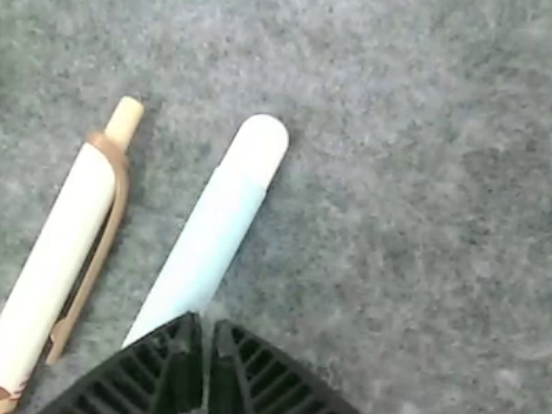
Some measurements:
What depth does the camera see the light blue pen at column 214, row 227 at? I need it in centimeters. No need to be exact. 13 cm
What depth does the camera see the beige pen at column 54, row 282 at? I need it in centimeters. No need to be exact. 13 cm
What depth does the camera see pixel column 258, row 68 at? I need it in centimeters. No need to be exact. 14 cm
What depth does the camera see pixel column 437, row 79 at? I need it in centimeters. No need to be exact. 15 cm
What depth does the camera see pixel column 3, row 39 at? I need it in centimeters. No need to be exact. 14 cm
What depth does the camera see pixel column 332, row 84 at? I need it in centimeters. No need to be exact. 14 cm
